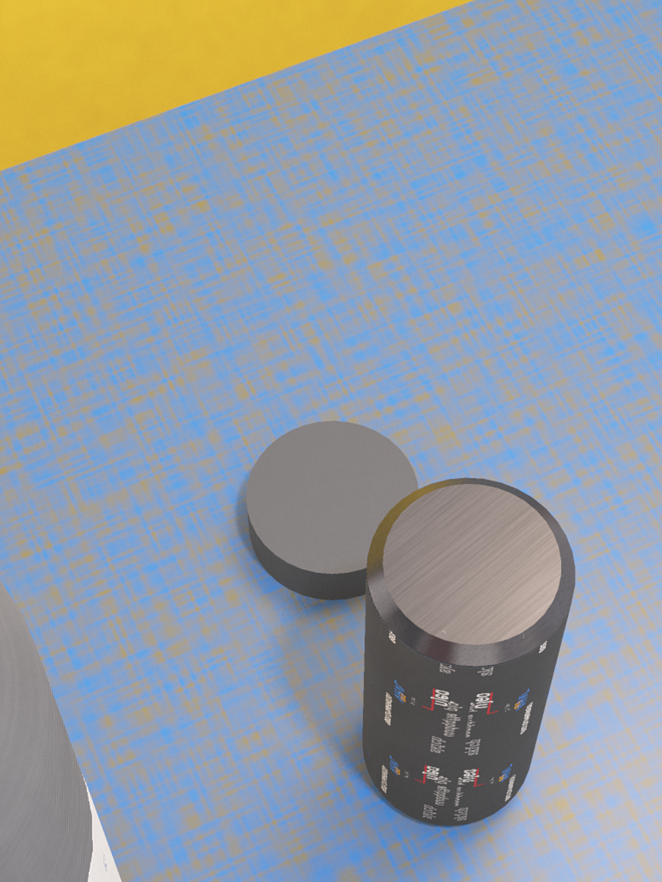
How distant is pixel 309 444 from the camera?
61.9 cm

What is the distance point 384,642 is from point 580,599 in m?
0.151

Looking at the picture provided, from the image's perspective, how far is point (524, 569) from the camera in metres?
0.470

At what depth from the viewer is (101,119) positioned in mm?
857

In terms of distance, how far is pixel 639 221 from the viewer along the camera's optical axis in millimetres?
688

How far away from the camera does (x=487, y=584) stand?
46.8 cm

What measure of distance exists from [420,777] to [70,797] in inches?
7.06

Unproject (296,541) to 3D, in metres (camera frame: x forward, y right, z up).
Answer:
(0.601, -0.011, -0.032)

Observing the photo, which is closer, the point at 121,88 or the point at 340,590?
the point at 340,590

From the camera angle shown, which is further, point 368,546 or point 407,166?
point 407,166

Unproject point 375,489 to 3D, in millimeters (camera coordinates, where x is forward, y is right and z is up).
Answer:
(610, 14, -16)

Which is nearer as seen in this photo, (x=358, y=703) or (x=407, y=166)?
(x=358, y=703)

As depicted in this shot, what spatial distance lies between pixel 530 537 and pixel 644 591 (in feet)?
0.496

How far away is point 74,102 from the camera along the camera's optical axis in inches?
33.05

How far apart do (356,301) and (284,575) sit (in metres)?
0.116

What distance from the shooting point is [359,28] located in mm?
885

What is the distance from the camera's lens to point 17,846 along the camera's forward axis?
0.347 metres

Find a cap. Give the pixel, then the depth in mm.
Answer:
(324, 505), 608 mm
